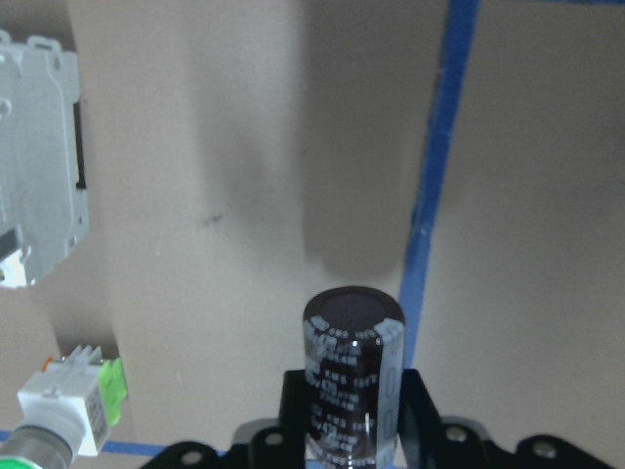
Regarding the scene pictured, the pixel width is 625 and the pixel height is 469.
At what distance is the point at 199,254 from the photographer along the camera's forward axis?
19.1 centimetres

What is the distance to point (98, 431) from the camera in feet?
0.676

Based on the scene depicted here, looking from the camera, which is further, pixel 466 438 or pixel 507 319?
pixel 507 319

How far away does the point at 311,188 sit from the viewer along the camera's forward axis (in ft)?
0.569

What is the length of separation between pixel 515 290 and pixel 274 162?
0.112 meters

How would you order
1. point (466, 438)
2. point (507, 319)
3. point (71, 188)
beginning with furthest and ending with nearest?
point (507, 319)
point (71, 188)
point (466, 438)

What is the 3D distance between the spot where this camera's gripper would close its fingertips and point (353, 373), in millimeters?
38

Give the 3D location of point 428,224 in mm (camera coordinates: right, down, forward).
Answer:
(44, -4, 177)

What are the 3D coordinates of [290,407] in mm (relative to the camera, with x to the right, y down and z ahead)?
(-8, 51, 131)

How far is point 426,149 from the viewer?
164 mm

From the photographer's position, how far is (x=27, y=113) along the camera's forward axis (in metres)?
0.140

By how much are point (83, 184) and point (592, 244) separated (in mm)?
202

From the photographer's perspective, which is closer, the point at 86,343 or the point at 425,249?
the point at 425,249

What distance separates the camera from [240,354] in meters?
0.214

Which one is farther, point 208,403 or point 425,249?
point 208,403

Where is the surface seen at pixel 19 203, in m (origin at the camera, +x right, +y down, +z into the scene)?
(-0.095, -0.010, 0.143)

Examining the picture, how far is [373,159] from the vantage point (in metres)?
0.167

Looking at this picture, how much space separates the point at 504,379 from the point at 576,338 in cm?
3.7

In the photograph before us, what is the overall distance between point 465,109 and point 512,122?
0.017 meters

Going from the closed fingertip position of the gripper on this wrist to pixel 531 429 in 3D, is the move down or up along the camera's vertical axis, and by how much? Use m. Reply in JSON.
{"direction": "down", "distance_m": 0.038}

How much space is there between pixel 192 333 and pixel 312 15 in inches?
5.71

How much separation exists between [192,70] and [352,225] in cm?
8.1

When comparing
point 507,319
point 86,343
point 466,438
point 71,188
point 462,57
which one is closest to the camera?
point 466,438

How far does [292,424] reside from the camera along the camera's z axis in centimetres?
12.1

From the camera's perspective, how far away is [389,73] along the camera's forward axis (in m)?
0.154

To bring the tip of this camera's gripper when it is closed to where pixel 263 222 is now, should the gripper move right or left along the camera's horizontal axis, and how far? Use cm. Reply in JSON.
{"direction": "left", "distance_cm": 3.3}

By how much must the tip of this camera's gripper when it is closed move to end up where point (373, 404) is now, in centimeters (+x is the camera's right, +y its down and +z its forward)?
(0.5, -0.9, -2.9)
